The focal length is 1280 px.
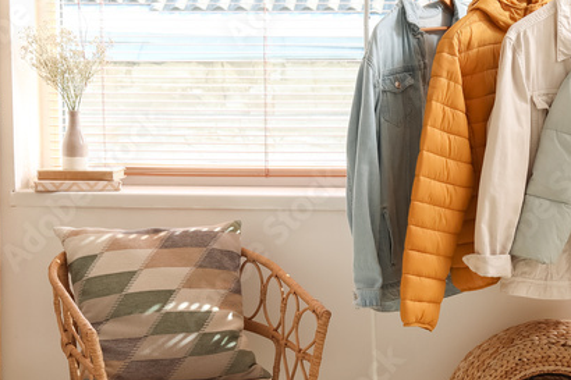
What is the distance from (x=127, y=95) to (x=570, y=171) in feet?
4.99

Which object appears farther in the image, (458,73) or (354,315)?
(354,315)

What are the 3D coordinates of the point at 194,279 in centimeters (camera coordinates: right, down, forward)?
(-24, 23, 336)

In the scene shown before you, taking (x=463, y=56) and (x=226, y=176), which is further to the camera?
(x=226, y=176)

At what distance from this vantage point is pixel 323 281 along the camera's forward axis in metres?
3.55

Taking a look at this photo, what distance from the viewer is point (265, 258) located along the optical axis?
136 inches

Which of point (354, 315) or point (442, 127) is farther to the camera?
point (354, 315)

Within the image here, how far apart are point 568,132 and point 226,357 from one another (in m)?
1.08

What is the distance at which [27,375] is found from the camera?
367 centimetres

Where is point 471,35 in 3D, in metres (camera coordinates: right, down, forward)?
(0.43, -0.36, 2.96)

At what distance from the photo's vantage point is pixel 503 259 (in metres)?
2.84

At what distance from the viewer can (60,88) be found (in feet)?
12.0

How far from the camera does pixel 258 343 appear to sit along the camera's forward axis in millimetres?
3575

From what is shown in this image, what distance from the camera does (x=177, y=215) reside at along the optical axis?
3.60 metres

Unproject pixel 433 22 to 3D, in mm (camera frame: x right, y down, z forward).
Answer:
(372, -419, 3203)

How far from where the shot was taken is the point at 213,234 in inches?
135

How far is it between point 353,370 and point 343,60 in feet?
2.94

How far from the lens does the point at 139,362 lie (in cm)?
327

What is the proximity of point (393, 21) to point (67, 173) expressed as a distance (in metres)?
1.09

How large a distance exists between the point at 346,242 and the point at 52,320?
2.82 feet

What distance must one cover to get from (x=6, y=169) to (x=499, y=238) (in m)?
1.50
